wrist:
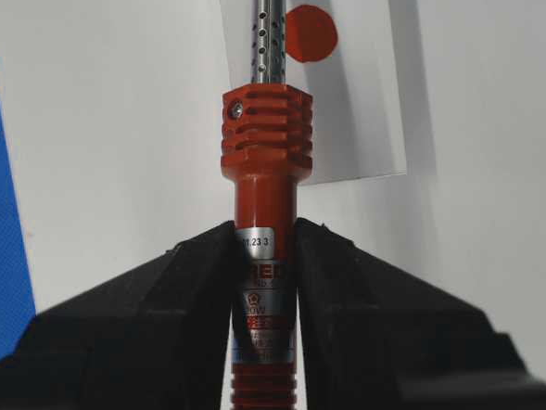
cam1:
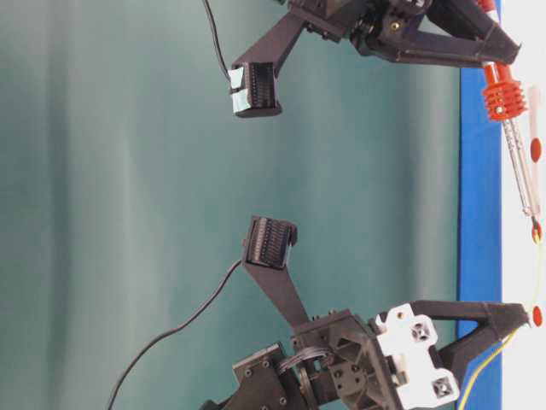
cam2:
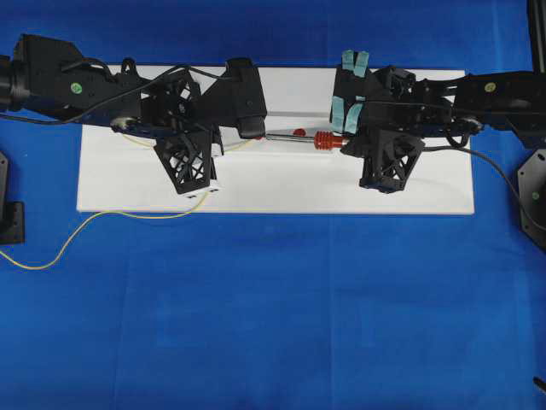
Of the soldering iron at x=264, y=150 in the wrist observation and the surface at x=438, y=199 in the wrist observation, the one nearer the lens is the soldering iron at x=264, y=150 in the wrist observation.
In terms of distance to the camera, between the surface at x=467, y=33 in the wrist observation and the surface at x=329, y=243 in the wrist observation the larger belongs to the surface at x=467, y=33 in the wrist observation.
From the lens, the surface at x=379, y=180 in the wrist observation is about 22.3 centimetres away.
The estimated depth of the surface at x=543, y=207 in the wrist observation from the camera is 22.1 centimetres.
